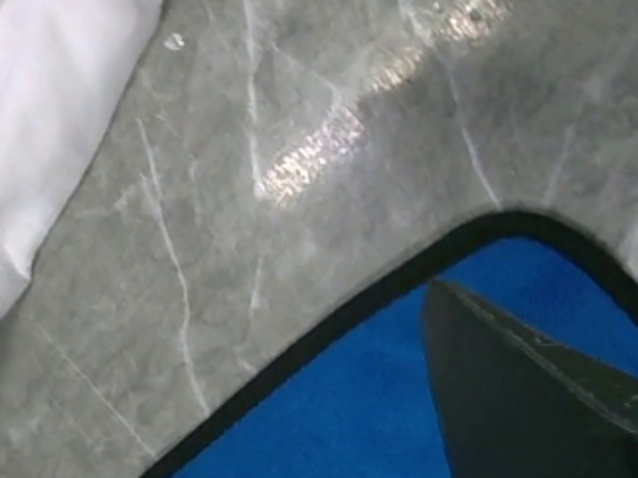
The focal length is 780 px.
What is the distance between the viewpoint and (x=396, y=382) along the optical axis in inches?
11.36

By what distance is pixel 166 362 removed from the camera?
0.32 m

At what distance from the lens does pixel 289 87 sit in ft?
0.90

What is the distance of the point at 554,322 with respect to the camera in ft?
0.87

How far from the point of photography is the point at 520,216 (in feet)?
0.86

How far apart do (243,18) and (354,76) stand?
1.79 inches

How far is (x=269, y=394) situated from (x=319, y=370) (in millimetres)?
24

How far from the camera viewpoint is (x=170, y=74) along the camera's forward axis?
0.941 feet

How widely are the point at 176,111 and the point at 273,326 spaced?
0.299ft

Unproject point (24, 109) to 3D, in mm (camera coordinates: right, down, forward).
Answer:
(-111, -49, 280)

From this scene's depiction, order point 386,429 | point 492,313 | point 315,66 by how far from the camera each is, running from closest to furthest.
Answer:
point 492,313
point 315,66
point 386,429

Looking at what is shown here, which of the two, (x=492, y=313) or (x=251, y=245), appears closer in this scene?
(x=492, y=313)

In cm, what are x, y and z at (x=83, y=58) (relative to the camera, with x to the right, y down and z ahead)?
(-8.6, -6.6, 27.3)

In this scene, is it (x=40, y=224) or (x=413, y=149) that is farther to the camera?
(x=40, y=224)

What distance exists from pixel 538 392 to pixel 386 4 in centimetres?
18.8

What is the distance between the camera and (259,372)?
309mm

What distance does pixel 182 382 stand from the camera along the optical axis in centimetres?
32.3

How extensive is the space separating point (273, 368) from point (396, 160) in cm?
9.6

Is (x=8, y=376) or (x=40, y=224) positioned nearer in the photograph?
(x=40, y=224)

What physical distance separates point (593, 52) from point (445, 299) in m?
0.14

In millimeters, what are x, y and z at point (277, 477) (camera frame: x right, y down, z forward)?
(-17, 95, 314)

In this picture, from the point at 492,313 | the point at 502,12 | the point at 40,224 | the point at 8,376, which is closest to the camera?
the point at 492,313

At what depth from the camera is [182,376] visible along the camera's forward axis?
32.2 cm
